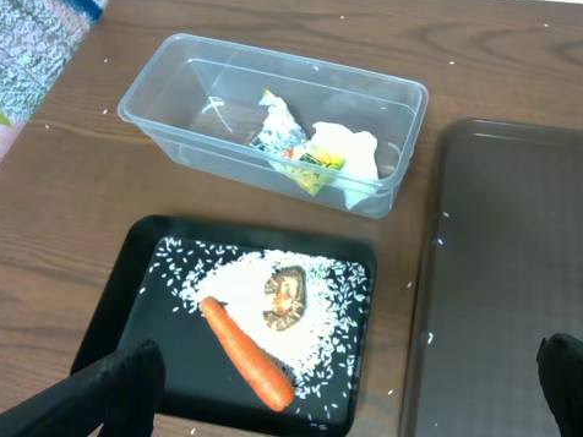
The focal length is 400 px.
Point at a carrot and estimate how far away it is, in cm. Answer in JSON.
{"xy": [263, 375], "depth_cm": 36.5}
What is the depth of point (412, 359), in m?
0.39
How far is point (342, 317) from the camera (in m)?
0.41
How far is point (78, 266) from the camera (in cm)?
45.3
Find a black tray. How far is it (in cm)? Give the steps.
Location: (208, 394)
Endpoints: (98, 306), (363, 345)
Size in pixels = √((363 − 98)² + (345 − 306)²) = 268 px
True size ≈ 27.0 cm
Depth = focal length × true size ÷ size in pixels = 400 × 27.0 ÷ 268 = 40.3 cm
